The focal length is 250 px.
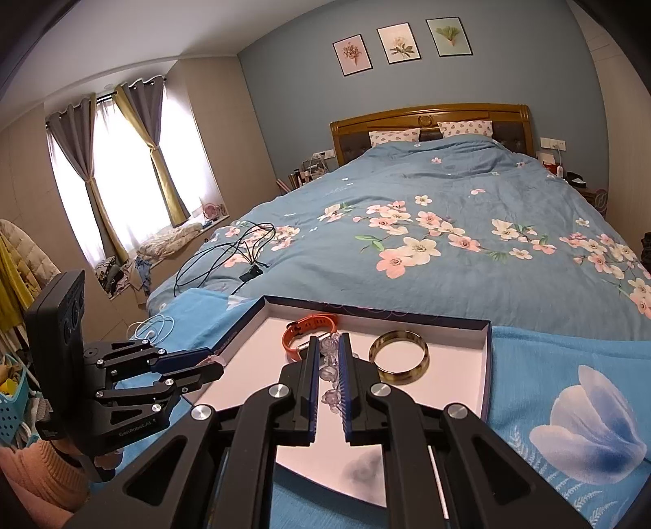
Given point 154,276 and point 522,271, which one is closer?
point 522,271

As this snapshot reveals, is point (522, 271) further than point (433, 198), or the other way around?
point (433, 198)

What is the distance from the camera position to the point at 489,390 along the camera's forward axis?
155 millimetres

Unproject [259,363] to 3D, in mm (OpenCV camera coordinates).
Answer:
(-83, 100, 289)

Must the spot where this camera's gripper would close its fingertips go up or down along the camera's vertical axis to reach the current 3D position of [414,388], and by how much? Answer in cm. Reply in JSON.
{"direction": "down", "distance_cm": 6.3}

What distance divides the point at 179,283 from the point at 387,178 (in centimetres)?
101.0

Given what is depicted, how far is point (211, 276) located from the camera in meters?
0.798

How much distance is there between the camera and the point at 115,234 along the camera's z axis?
1637 mm

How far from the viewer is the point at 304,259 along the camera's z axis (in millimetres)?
595

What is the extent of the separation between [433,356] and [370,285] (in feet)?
0.823

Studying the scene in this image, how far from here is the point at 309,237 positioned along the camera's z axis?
0.696 m

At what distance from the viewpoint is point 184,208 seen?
2215 mm

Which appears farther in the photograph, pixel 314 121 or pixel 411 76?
pixel 314 121

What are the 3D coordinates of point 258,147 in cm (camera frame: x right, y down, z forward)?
(-79.3, -156.6, 254.8)

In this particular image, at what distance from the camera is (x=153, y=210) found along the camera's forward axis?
2017 mm

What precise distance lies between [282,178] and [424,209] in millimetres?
2483

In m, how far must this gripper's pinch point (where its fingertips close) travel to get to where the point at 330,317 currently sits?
0.175

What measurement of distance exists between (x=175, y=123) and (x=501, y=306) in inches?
117.49

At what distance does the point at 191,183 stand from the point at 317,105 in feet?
5.094

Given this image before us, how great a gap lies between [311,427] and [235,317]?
1.108ft

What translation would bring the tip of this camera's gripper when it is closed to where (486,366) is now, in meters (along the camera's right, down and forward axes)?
(0.143, 0.040, 0.055)

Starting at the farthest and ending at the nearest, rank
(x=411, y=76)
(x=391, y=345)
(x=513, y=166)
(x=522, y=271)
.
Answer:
(x=411, y=76), (x=513, y=166), (x=522, y=271), (x=391, y=345)

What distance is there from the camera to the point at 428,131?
1.616m

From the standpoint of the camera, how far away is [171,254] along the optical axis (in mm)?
1893

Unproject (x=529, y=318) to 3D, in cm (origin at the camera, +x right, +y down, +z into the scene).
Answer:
(32.6, 5.9, 30.2)

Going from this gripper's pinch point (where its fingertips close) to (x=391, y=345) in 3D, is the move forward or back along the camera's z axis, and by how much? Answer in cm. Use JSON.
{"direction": "forward", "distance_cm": 13.1}

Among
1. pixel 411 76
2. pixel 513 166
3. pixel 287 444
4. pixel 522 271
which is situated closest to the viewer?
pixel 287 444
